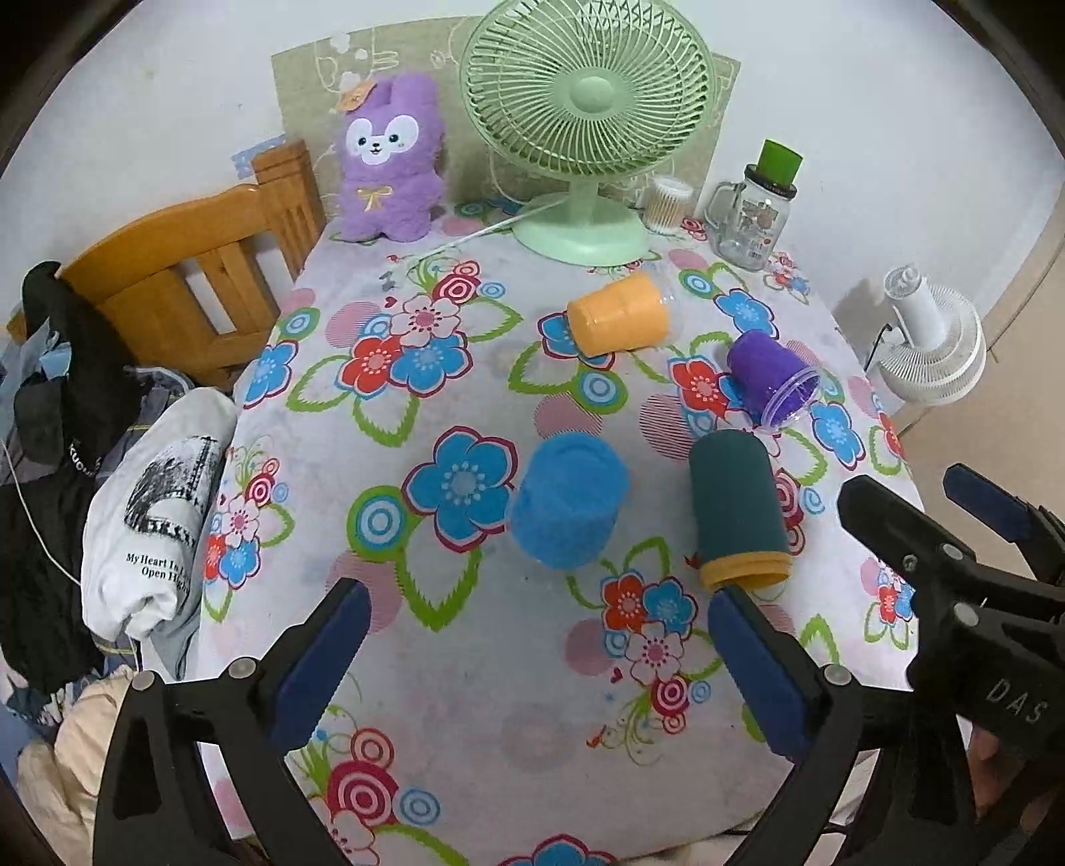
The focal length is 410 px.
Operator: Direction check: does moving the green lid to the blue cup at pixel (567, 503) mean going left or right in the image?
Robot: left
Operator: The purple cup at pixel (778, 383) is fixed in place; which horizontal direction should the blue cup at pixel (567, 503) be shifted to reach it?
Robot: right
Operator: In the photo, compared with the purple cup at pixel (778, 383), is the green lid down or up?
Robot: up
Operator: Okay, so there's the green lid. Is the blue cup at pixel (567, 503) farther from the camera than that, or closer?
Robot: closer
